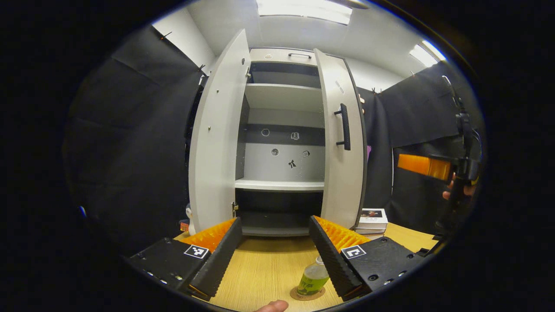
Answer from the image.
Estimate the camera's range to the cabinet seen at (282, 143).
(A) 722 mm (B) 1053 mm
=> (A) 722 mm
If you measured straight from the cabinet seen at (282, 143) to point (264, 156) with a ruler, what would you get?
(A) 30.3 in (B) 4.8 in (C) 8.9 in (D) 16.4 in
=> (B) 4.8 in
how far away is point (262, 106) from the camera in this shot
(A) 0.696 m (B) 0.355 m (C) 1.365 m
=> (A) 0.696 m
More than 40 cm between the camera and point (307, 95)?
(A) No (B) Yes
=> (B) Yes
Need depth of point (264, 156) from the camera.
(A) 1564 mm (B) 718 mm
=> (B) 718 mm
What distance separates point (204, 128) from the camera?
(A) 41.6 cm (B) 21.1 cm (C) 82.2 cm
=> (B) 21.1 cm
